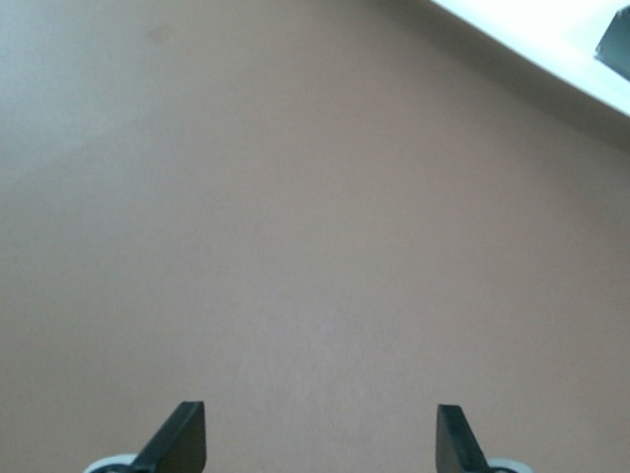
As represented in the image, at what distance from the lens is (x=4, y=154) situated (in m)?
0.439

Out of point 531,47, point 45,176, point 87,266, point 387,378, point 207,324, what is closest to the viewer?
point 387,378

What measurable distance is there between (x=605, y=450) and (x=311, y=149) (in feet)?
1.070

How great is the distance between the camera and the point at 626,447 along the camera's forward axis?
0.990 ft

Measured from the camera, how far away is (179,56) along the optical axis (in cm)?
51.0

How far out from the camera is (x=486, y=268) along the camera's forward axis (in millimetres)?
375

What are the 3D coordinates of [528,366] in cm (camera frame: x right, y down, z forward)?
(15.3, 9.3, 33.2)

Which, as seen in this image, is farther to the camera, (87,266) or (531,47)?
(531,47)

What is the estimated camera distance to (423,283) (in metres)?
0.368

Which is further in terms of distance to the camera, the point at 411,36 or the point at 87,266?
the point at 411,36

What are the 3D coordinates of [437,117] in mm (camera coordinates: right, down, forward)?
(120, -117, 464)

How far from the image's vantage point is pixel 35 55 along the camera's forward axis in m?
0.510

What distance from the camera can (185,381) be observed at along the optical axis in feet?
1.087

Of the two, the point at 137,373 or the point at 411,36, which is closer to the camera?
the point at 137,373

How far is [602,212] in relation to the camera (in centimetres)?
40.2

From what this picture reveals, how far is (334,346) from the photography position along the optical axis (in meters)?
0.342

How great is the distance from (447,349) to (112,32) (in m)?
0.472

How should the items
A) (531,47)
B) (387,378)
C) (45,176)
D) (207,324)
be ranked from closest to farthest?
(387,378)
(207,324)
(45,176)
(531,47)

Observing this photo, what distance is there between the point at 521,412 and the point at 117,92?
17.87 inches

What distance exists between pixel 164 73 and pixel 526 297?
0.403 metres

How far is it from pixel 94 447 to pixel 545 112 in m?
0.477

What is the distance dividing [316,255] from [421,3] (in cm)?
36.7

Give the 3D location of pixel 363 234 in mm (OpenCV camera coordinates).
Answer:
(41, -2, 393)
